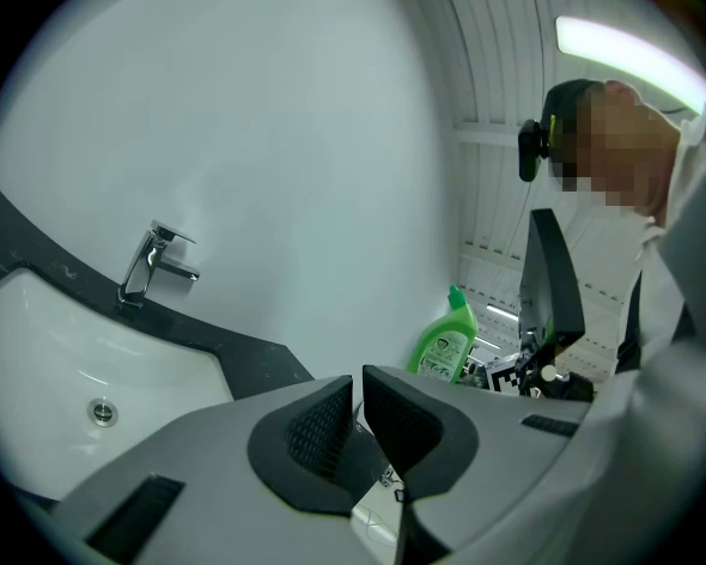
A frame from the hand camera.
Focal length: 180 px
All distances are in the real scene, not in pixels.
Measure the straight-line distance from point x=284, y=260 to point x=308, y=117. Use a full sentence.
The straight-line distance between point x=284, y=260 and point x=308, y=117 is 16.6 inches.
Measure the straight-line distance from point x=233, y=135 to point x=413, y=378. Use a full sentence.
The straight-line distance between point x=233, y=135 and point x=413, y=378 is 20.8 inches.
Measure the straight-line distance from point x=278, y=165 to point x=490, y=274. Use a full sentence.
The straight-line distance between point x=278, y=165 and point x=490, y=274 is 135.4 inches.
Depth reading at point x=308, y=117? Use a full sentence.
The range from the camera to point x=308, y=117 is 15.4 inches.
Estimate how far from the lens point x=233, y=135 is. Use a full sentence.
Measured from the camera, point x=233, y=135 is 11.7 inches away.
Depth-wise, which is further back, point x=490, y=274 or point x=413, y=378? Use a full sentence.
From the camera's viewpoint, the farther of point x=490, y=274 and point x=413, y=378 is point x=490, y=274.
